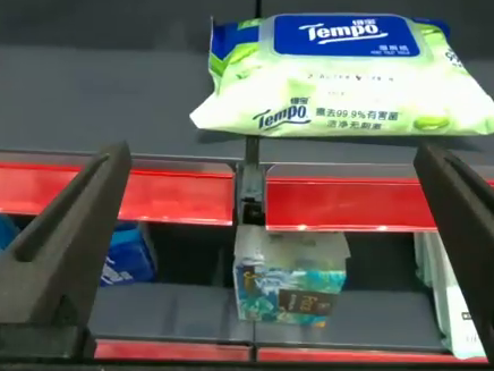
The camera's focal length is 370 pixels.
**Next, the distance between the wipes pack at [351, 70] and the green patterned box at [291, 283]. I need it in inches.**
11.9 inches.

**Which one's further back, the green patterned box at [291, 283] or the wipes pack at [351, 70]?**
The green patterned box.

